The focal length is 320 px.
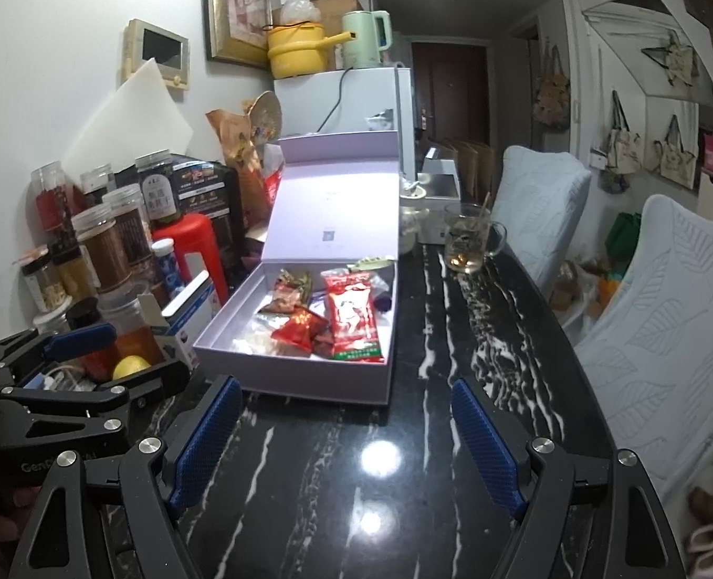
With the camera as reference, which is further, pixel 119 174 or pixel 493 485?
pixel 119 174

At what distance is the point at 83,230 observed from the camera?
282 mm

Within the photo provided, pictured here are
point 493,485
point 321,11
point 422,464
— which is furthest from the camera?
point 321,11

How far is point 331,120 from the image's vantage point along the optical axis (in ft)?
3.498

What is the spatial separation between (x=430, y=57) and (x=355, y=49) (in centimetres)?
297.0

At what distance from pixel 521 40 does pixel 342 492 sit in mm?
3673

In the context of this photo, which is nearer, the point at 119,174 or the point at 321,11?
the point at 119,174

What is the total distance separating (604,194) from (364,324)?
6.866 ft

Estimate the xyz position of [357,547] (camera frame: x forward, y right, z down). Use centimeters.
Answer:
(19.3, 0.3, 20.1)

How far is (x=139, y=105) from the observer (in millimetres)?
473

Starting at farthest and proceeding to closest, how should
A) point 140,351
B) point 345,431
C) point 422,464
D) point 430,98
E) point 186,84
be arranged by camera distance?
point 430,98 > point 186,84 > point 140,351 > point 345,431 > point 422,464

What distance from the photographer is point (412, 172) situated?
1.129 metres

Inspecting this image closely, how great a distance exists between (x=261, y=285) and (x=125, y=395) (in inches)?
16.18

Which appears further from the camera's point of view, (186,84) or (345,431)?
(186,84)

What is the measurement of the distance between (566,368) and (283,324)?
1.234 feet

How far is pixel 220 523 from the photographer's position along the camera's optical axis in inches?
8.12

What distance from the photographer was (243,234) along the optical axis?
0.577 m

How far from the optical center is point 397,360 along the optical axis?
38.3 centimetres

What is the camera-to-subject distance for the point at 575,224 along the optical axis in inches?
23.97

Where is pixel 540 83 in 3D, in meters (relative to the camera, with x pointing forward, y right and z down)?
(1.704, 1.342, -1.482)

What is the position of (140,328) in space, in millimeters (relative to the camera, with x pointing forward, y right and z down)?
(340, -272, 49)

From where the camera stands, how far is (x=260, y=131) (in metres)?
0.771

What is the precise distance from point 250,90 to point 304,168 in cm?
70.5
